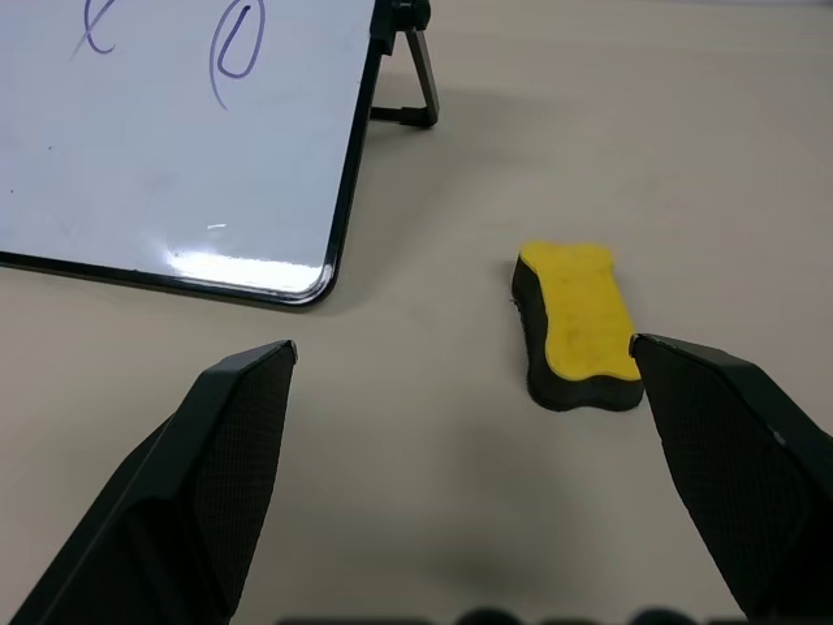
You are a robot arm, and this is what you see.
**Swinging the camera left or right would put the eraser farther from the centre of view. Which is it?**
left

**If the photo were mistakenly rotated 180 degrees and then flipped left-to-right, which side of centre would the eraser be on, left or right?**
right

